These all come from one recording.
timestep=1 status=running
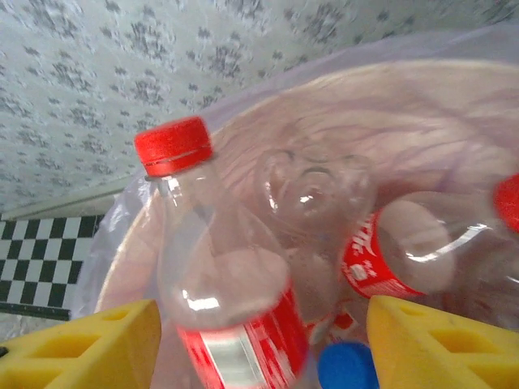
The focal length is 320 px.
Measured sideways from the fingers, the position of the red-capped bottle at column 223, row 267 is 0.017 m to the left.
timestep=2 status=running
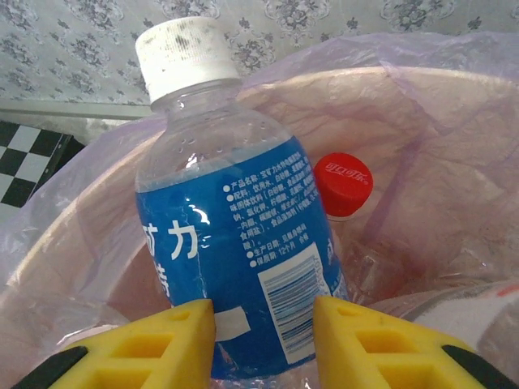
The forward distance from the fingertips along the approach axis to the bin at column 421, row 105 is 0.056 m.
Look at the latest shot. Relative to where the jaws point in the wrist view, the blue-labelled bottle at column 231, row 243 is 0.023 m up.
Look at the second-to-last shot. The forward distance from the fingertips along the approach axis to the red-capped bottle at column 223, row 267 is 0.040 m.
